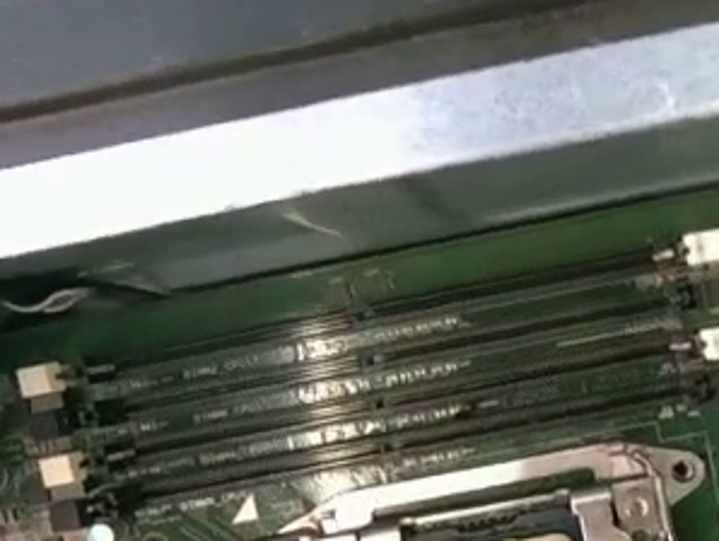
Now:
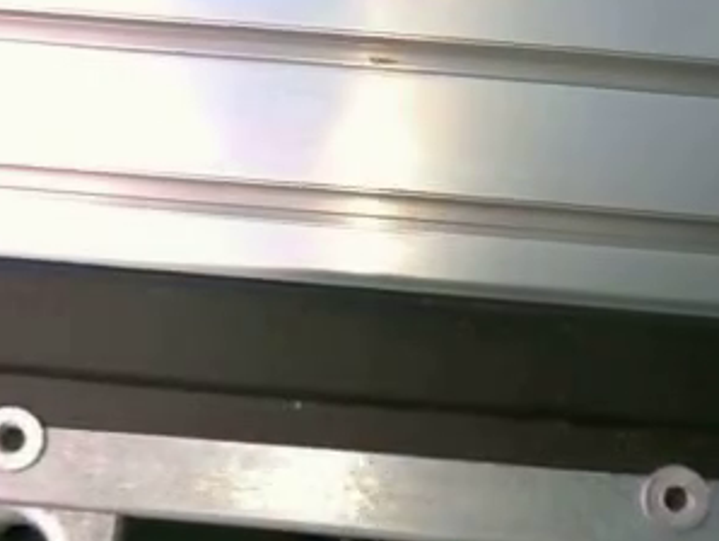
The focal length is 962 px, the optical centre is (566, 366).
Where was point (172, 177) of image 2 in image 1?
out of view
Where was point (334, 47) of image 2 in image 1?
out of view
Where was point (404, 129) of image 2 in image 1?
out of view
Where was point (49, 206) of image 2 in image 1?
out of view
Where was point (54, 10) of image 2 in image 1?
out of view
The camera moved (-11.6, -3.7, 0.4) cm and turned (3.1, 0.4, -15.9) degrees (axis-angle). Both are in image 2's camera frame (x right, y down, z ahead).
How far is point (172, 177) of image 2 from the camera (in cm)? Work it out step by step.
In image 1: out of view, so can't triangulate
Estimated depth ≈ 7.0 cm
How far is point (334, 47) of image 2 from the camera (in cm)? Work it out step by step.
In image 1: out of view, so can't triangulate
Estimated depth ≈ 7.5 cm
